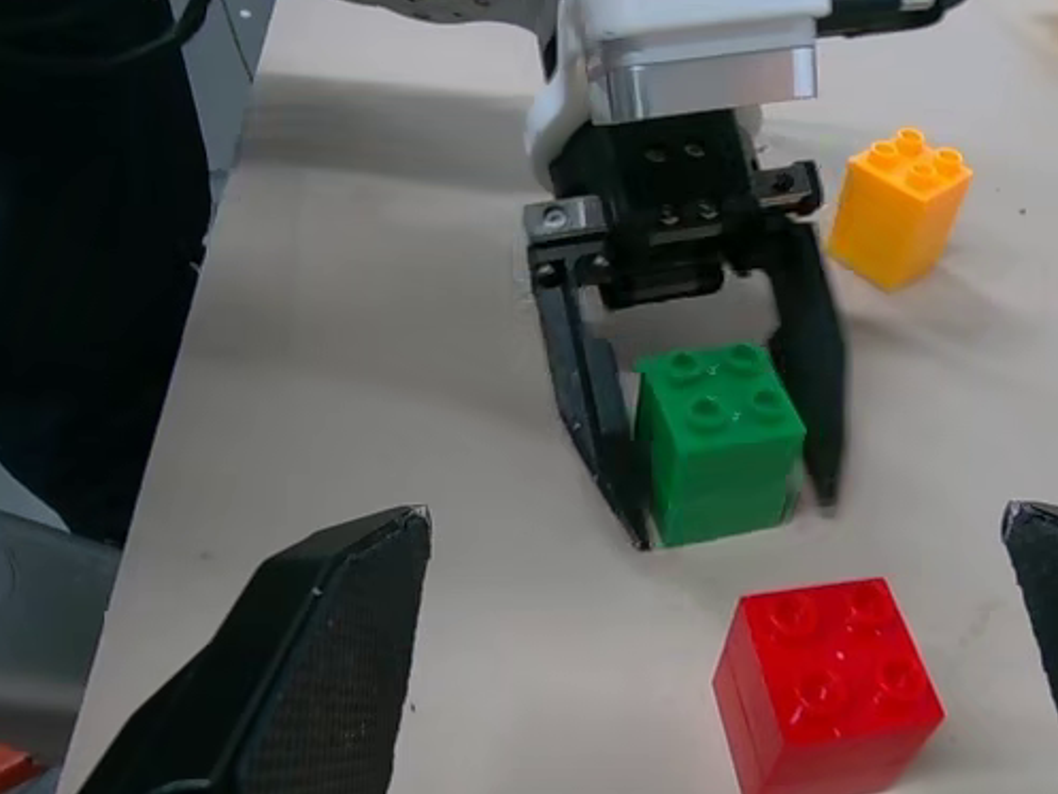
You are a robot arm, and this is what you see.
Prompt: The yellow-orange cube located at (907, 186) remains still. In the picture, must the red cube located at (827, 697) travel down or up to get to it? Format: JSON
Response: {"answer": "up"}

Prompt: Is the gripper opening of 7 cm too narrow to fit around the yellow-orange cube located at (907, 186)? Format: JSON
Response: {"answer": false}

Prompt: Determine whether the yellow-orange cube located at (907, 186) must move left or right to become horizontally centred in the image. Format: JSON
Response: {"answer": "left"}

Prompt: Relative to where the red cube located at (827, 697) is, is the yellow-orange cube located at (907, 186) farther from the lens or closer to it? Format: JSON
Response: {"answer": "farther"}

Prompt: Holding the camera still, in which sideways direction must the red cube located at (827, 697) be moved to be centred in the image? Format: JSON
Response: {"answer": "left"}

